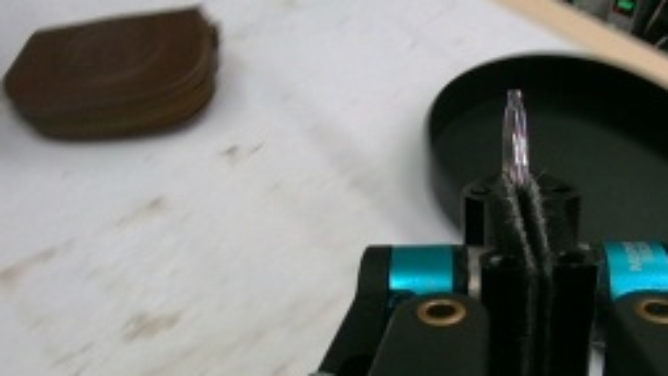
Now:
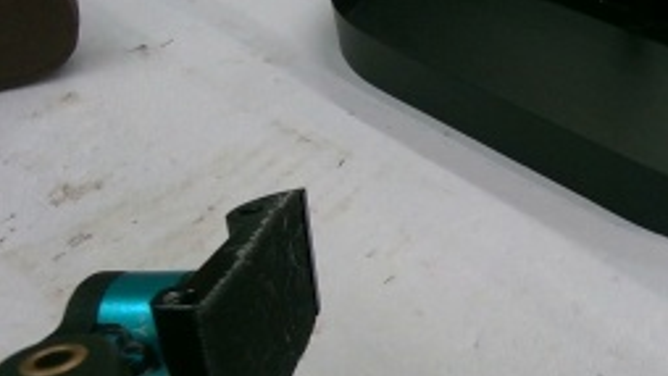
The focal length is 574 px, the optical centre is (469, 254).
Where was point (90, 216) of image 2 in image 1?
[161, 360]
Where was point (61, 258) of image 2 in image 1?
out of view
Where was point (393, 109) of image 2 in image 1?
hidden
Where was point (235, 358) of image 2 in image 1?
on the gripper
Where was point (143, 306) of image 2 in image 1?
on the gripper
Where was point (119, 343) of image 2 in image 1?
on the gripper
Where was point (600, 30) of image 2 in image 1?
out of view
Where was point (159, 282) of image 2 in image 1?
on the gripper
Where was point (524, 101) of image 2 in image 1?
hidden
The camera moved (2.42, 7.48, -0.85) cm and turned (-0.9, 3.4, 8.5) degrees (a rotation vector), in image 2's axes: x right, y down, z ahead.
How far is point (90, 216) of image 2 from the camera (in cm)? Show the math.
In image 1: (161, 360)
Lens distortion: small
Without the rotation = (161, 360) rotated by (0.9, -3.4, -8.5) degrees = (136, 402)
Disparity in y = 402 - 216 = 186 px
Pixels from centre = 402 - 254 = 148 px
Depth = (focal length * move down - pixels from centre * move ahead) / disparity = (574 * 7.48 - 148 * (-0.85)) / 186 = (4293.52 - (-125.8)) / 186 = 4419.32 / 186 = 23.8 cm
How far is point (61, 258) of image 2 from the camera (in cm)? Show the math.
In image 1: out of view, so can't triangulate
Depth by eye ≈ 22.1 cm
